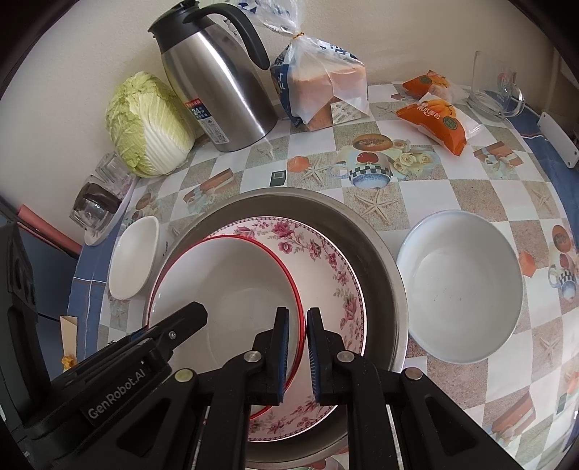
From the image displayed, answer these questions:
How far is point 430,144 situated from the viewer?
0.23 meters

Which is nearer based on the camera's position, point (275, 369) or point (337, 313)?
point (275, 369)

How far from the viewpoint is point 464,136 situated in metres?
0.19

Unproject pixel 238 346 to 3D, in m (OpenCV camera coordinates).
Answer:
(-0.041, 0.068, 0.152)

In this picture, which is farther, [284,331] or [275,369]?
[284,331]

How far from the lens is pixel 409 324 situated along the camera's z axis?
128mm

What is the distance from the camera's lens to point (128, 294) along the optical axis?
0.654ft

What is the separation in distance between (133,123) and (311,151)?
28.3cm

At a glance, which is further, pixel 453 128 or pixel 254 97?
pixel 254 97

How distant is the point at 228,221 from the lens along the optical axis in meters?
0.20

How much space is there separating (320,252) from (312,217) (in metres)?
0.03

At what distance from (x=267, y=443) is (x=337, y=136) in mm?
344

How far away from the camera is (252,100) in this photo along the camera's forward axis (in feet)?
0.89

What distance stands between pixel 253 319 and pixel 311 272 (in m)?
0.06

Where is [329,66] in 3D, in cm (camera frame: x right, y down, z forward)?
(4.3, -22.8, 19.4)

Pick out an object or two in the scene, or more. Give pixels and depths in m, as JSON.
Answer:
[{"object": "steel basin", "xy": [384, 260], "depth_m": 0.136}, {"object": "square white bowl", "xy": [134, 257], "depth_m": 0.267}, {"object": "steel thermos jug", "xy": [217, 83], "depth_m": 0.223}, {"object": "round white bowl", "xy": [460, 286], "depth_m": 0.151}, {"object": "floral plate", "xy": [326, 268], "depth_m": 0.165}, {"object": "bagged bread loaf", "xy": [322, 90], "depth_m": 0.215}]

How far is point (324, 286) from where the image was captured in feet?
0.54

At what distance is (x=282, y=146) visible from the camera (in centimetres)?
29.6
